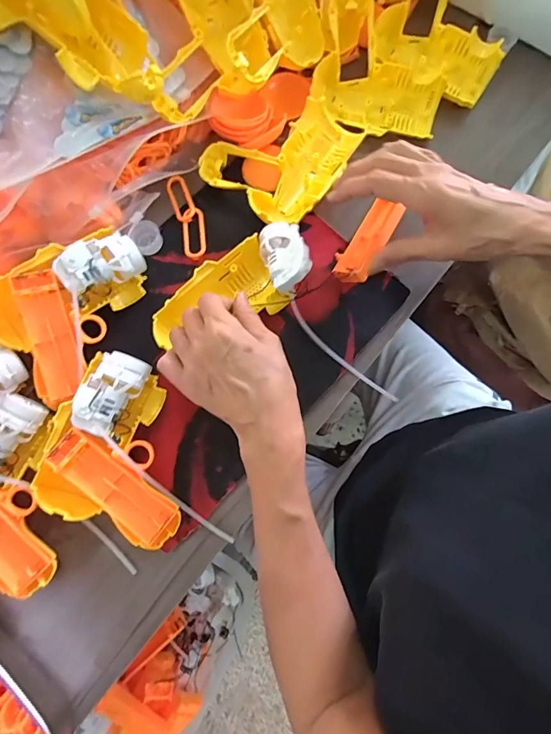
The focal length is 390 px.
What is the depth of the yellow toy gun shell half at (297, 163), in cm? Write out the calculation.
Edges: (322, 105), (251, 209)
Actual size ≈ 12.6 cm
Size in the image = √((322 − 251)² + (209 − 105)²) = 126 px
Distance = focal length × actual size ÷ size in the image = 390 × 12.6 ÷ 126 = 39.0 cm
